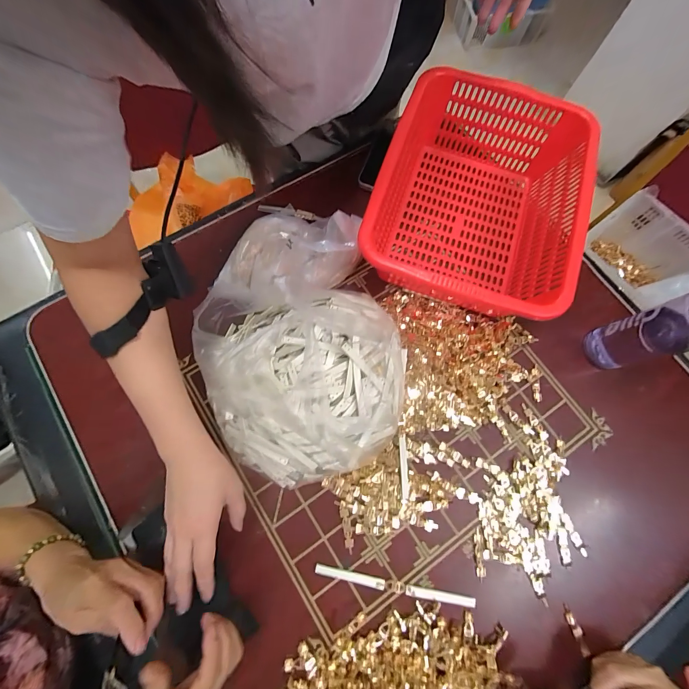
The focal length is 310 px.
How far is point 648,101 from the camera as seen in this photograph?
126.1 centimetres

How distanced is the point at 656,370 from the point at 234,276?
2.289 feet

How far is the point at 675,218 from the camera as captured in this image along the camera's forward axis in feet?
2.68

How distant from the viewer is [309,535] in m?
0.45

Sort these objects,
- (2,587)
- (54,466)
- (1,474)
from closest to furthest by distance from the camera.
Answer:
(54,466) → (2,587) → (1,474)

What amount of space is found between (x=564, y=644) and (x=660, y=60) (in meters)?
1.90

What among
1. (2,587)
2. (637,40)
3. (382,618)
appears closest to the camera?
(382,618)

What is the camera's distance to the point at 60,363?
19.53 inches

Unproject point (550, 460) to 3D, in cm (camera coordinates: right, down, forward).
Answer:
(31.3, 17.6, 47.6)

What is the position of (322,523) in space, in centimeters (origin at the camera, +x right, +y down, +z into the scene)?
(-3.2, 25.7, 44.9)

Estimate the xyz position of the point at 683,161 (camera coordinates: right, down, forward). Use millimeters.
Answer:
(940, -507, 868)

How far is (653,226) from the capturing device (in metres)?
0.84

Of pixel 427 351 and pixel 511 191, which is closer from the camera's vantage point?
pixel 427 351

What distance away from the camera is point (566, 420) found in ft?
1.63

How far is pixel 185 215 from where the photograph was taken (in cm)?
83.5

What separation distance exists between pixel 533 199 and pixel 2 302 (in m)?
2.03

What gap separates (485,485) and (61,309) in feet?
2.39

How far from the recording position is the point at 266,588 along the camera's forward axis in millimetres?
429

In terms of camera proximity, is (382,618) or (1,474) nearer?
(382,618)

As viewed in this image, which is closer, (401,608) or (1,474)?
(401,608)

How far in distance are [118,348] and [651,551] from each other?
0.78m

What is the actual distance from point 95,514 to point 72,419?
0.14 m

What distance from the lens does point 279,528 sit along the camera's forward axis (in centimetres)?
44.6
